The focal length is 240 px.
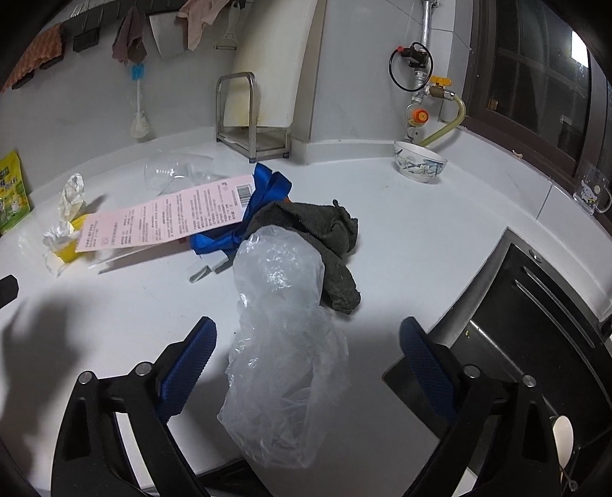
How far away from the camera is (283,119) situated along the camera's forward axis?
29.6cm

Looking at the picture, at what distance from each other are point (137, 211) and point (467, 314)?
12.88 inches

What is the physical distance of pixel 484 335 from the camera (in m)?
0.381

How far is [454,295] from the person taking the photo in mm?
193

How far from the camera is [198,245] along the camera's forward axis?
0.186 m

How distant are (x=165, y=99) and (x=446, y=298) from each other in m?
0.627

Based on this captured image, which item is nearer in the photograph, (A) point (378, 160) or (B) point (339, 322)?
(B) point (339, 322)

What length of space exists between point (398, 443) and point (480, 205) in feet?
1.620

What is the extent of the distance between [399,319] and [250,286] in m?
0.121

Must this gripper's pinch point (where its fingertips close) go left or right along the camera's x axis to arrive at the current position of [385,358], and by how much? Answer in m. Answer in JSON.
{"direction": "right", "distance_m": 0.052}

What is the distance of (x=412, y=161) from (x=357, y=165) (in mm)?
111

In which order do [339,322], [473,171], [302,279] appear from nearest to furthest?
[302,279], [339,322], [473,171]

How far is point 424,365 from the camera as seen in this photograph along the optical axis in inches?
3.19

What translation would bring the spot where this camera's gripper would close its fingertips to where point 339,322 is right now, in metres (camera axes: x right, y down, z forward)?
(0.022, 0.007, 0.033)

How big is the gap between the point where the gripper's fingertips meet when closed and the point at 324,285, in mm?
33

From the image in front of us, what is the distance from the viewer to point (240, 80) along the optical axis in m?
0.346

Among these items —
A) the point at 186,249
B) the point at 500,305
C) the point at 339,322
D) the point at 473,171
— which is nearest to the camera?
the point at 339,322

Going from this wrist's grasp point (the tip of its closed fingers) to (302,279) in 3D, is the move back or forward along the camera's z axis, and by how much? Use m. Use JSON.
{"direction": "back", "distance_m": 0.027}

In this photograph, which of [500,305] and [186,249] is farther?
[500,305]

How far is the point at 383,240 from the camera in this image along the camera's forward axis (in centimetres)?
24.6

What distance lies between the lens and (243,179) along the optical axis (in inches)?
8.58

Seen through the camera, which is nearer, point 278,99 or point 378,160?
point 278,99

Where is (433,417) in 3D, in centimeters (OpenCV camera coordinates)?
(8.1, 10.0, 10.9)

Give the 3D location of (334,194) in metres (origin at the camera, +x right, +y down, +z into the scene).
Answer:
(0.037, -0.092, 0.317)

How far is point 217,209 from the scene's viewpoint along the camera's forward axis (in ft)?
0.646

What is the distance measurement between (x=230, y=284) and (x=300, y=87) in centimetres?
35.1

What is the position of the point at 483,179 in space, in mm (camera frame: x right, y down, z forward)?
(406, -188, 405)
